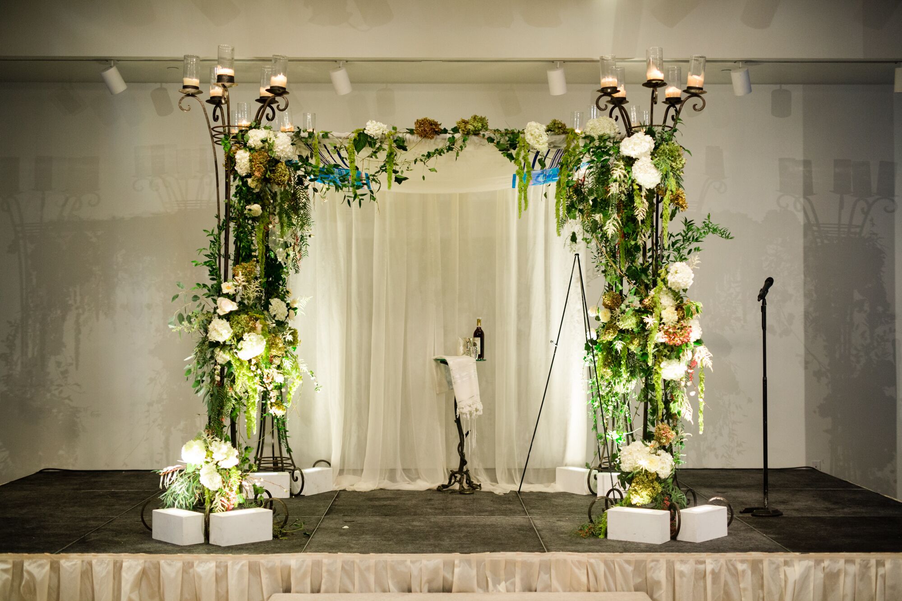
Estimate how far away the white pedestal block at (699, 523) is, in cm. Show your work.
Edge pixels: (680, 525), (727, 525)
Physical size ≈ 26.9 cm
Apparent size = 727 - 680 = 47 px
Focal length ≈ 740 px
Depth = focal length * physical size / apparent size = 740 * 26.9 / 47 = 423.5 cm
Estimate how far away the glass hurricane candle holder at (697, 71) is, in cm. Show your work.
Edge pixels: (698, 54), (694, 92)
Physical size ≈ 21.4 cm
Apparent size = sqrt((698 - 694)^2 + (92 - 54)^2) = 38 px
Depth = focal length * physical size / apparent size = 740 * 21.4 / 38 = 416.7 cm
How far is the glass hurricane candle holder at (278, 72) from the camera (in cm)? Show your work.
Edge pixels: (279, 54), (278, 88)
Physical size ≈ 18.7 cm
Apparent size = sqrt((279 - 278)^2 + (88 - 54)^2) = 34 px
Depth = focal length * physical size / apparent size = 740 * 18.7 / 34 = 407.0 cm
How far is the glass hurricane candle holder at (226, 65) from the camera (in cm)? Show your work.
Edge pixels: (225, 44), (225, 86)
Physical size ≈ 23.2 cm
Apparent size = 86 - 44 = 42 px
Depth = focal length * physical size / apparent size = 740 * 23.2 / 42 = 408.8 cm
